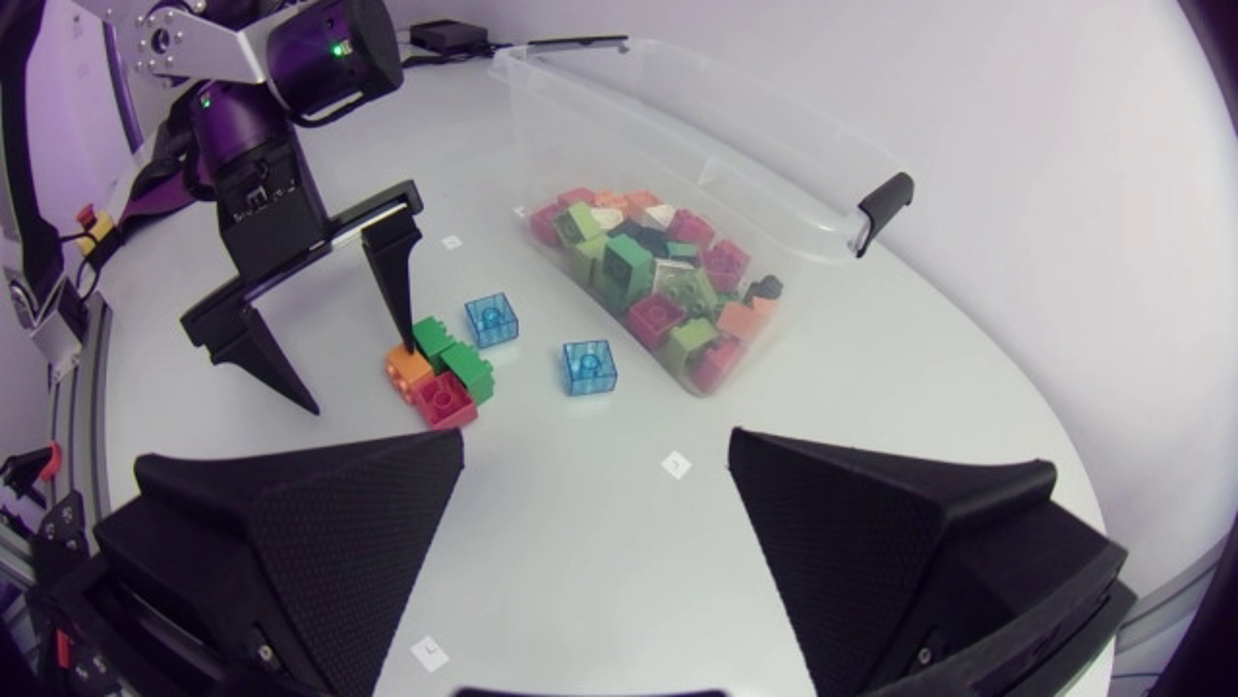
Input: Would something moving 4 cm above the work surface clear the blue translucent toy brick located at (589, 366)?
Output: Yep
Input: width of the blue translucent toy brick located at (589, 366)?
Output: 3.3 cm
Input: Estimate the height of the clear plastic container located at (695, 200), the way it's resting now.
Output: 17.9 cm
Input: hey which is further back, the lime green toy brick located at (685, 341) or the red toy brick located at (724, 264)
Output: The lime green toy brick
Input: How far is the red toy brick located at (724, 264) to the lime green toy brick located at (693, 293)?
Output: 3.8 cm
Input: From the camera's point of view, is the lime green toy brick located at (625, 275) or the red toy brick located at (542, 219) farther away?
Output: The red toy brick
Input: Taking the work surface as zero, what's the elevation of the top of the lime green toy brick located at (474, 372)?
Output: 3.2 cm
